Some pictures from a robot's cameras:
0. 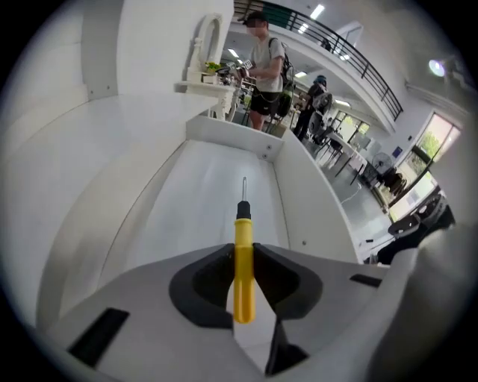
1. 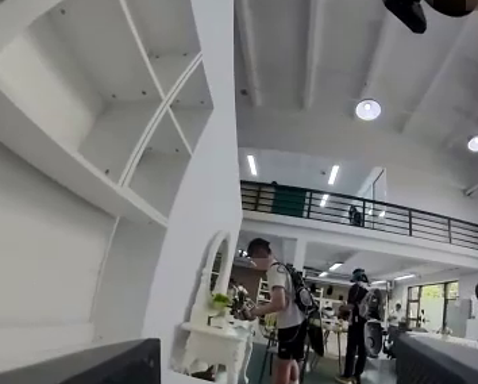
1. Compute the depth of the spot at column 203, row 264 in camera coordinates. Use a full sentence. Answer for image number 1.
The distance between the camera and the spot at column 203, row 264 comes out to 166.2 centimeters.
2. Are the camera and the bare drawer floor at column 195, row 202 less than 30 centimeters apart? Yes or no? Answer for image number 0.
Yes.
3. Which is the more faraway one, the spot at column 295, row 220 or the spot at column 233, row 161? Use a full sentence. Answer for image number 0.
Depth comparison of the spot at column 295, row 220 and the spot at column 233, row 161: the farther is the spot at column 233, row 161.
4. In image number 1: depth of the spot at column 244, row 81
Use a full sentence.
Along the camera's viewing axis, the spot at column 244, row 81 is 539.4 centimeters out.
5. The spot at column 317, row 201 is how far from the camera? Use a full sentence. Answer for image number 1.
The estimated depth of the spot at column 317, row 201 from the camera is 478.1 centimeters.
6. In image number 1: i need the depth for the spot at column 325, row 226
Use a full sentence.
In camera coordinates, the spot at column 325, row 226 has a depth of 418.5 centimeters.
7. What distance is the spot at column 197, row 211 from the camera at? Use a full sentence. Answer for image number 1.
Relative to the camera, the spot at column 197, row 211 sits at a depth of 148.2 centimeters.
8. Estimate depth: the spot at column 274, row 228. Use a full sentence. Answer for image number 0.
The estimated depth of the spot at column 274, row 228 from the camera is 18.8 centimeters.
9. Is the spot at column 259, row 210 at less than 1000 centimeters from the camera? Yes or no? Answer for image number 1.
Yes.
